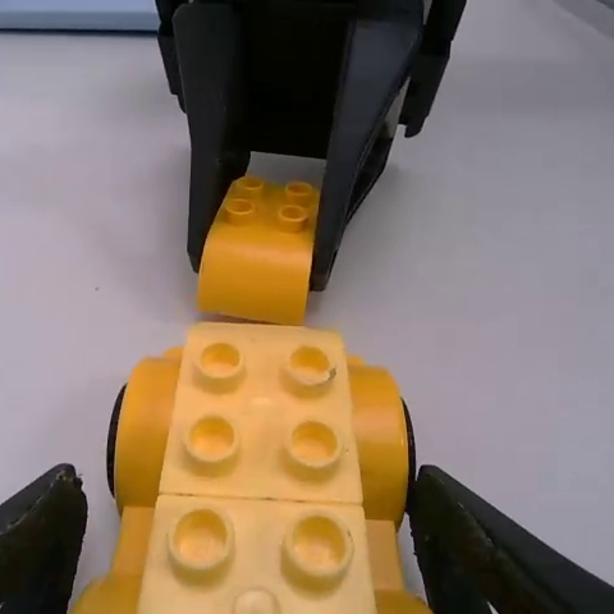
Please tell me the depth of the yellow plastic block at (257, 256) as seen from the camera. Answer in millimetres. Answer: 144 millimetres
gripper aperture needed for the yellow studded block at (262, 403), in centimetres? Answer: 3.1 centimetres
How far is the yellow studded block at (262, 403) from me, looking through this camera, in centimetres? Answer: 8.7 centimetres
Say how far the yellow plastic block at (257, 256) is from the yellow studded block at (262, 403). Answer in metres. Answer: 0.066 metres
